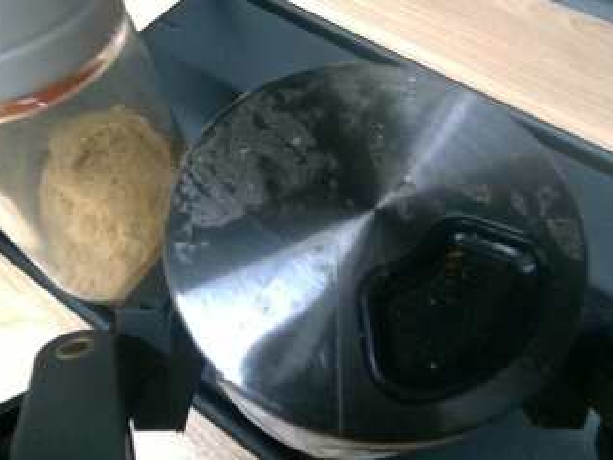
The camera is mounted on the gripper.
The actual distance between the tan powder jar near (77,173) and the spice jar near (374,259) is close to 8 cm.
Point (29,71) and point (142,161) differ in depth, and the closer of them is point (29,71).
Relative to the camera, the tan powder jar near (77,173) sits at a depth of 10 cm.
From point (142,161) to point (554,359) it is 10 cm.
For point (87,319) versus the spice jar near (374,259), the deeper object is point (87,319).
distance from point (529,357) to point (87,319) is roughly 16 cm
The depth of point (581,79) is 25 cm.
